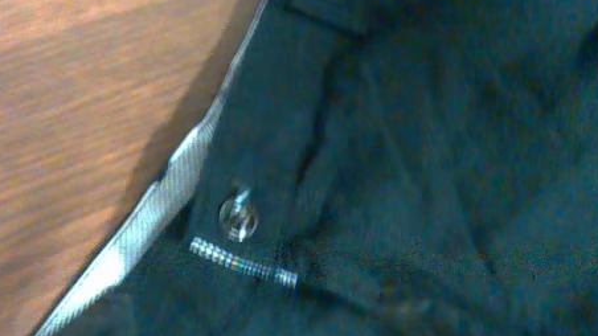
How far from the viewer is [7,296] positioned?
0.152 metres

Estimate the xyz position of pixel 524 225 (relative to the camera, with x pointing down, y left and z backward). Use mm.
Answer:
(27, -106, -215)

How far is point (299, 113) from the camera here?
0.197 meters

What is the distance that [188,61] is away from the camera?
0.198 m

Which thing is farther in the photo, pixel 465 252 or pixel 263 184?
pixel 465 252

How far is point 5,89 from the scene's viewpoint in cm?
17.1

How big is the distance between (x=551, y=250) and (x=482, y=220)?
0.037 m

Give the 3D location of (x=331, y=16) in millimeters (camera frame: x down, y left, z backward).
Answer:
(-78, -16, -221)

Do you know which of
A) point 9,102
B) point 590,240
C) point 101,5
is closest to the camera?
point 9,102

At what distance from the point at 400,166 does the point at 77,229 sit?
144 mm

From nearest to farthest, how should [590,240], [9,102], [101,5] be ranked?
[9,102] < [101,5] < [590,240]

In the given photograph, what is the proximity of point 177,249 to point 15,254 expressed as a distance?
0.063 m

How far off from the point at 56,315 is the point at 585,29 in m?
0.305

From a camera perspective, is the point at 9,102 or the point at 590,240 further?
the point at 590,240

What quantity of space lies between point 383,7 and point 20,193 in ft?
0.646

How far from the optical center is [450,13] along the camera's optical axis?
236mm

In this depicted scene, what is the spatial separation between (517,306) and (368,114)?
10.9cm

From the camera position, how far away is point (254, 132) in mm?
185

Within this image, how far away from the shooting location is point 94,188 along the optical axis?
0.171m

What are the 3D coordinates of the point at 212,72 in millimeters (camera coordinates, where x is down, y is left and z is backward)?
(-46, 42, -201)

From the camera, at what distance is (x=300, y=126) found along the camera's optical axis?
0.195 meters

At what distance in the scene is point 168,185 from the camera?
6.75 inches
